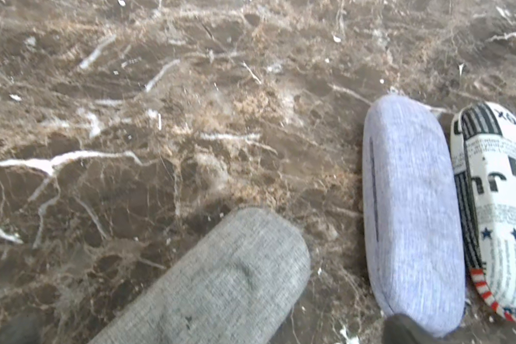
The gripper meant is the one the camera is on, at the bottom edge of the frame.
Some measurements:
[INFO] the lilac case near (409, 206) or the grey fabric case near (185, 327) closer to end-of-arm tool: the grey fabric case
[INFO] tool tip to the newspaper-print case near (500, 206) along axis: 12.9 centimetres
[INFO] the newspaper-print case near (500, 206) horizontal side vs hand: right
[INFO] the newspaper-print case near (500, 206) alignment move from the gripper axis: right 20.2 centimetres, then down 5.7 centimetres
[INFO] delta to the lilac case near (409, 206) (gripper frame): right 12.9 centimetres, then down 4.7 centimetres, then forward 11.6 centimetres
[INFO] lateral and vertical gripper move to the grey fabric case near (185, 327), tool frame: left 1.2 centimetres, then down 6.9 centimetres
